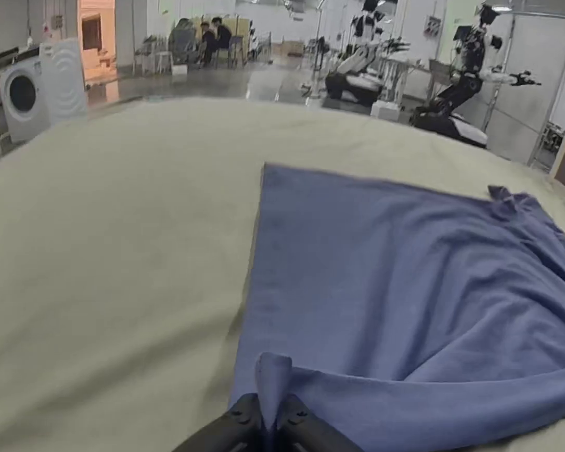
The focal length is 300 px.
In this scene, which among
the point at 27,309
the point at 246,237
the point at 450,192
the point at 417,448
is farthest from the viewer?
the point at 450,192

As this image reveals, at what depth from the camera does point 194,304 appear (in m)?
0.229

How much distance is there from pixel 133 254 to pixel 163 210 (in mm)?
88

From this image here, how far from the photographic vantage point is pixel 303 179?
0.448 metres

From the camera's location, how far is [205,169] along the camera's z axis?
1.496 ft

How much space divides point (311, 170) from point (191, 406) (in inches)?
15.91

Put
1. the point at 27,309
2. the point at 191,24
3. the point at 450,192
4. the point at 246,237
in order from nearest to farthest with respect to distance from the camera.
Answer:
the point at 27,309
the point at 246,237
the point at 450,192
the point at 191,24

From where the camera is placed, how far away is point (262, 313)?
0.227 m

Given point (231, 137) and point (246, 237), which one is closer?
point (246, 237)

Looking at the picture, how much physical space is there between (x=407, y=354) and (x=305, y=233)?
6.76 inches

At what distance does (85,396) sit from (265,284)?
0.172 m

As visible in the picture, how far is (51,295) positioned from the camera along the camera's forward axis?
0.211 m

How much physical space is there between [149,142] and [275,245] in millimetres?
416

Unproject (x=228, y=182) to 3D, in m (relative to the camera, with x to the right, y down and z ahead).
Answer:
(-0.077, -0.065, 0.424)

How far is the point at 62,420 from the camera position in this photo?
12.6 cm

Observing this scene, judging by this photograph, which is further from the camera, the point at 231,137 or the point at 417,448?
the point at 231,137

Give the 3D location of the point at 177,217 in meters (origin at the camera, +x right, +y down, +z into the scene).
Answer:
(-0.123, -0.013, 0.336)

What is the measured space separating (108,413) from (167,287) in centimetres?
11.9

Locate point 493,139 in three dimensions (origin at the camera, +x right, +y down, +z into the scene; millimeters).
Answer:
(2449, -1096, 2831)

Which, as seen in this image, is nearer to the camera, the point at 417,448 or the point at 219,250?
the point at 417,448

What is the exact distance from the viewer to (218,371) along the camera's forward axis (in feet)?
0.596

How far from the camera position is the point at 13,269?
227 mm

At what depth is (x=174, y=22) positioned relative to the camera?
5.640 metres
